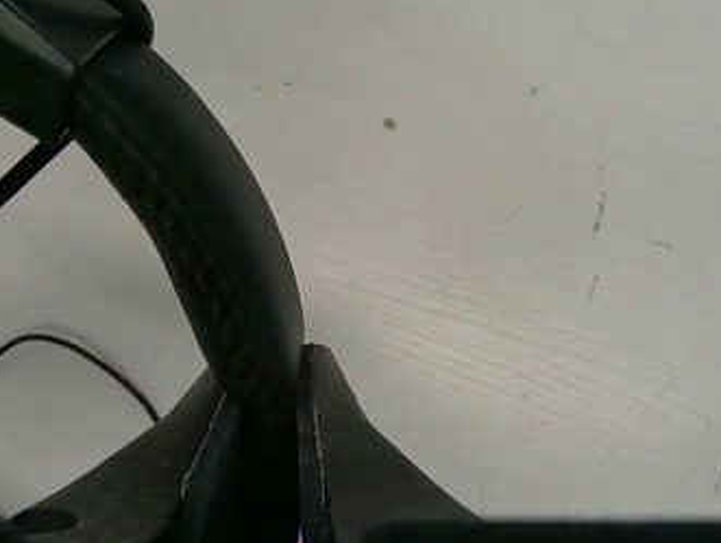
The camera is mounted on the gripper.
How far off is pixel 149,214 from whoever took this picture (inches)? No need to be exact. Around 4 in.
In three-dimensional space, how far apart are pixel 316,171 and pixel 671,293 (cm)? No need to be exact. About 18 cm apart.
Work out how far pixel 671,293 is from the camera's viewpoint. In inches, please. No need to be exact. Roughly 16 in.
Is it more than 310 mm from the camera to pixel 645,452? Yes.
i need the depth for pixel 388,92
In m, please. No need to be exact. Around 0.43 m.
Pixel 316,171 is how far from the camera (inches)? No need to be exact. It's about 17 in away.
